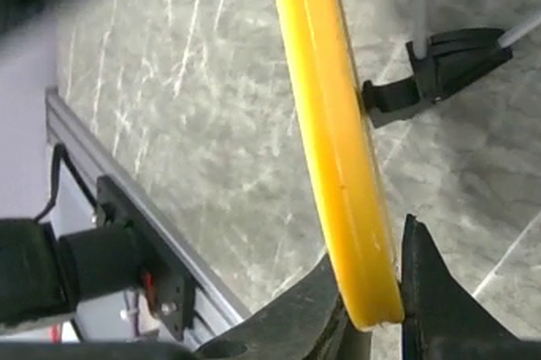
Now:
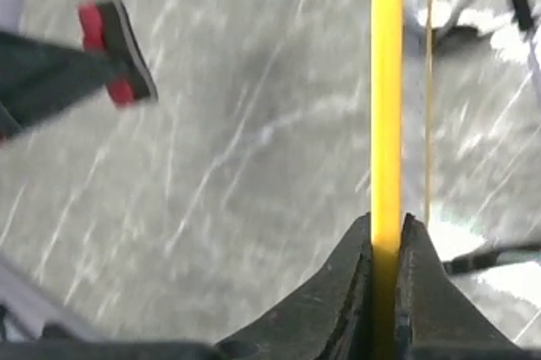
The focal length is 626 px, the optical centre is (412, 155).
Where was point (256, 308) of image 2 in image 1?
[254, 156]
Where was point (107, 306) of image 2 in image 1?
[141, 158]
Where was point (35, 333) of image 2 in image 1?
[91, 186]
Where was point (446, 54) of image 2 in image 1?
out of view
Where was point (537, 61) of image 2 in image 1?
out of view
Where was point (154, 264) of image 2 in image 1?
[169, 107]
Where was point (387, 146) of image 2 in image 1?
moved
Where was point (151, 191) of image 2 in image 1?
[158, 20]
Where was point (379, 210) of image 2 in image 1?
moved
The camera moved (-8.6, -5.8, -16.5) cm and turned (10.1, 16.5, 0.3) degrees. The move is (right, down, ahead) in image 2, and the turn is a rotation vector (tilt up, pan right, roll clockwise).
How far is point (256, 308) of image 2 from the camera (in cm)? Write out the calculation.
Match in image 1: (254, 156)
Lens distortion: small
Without the rotation = (254, 156) rotated by (-10.1, -16.5, -0.3) degrees = (36, 277)
Disparity in x = 36 − 256 = -220 px
Pixels from centre = 36 − 412 = -376 px
Depth = (focal length × move right − pixels from centre × move ahead) ÷ disparity = (626 × (-8.6) − (-376) × (-16.5)) ÷ (-220) = (-5383.6 − 6204) ÷ (-220) = -11587.6 ÷ (-220) = 52.7 cm
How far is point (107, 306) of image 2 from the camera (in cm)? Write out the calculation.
Match in image 1: (141, 158)
Lens distortion: small
Without the rotation = (141, 158) rotated by (-10.1, -16.5, -0.3) degrees = (-120, 285)
Disparity in x = -120 − 107 = -227 px
Pixels from centre = -120 − 412 = -532 px
Depth = (focal length × move right − pixels from centre × move ahead) ÷ disparity = (626 × (-8.6) − (-532) × (-16.5)) ÷ (-227) = (-5383.6 − 8778) ÷ (-227) = -14161.6 ÷ (-227) = 62.4 cm
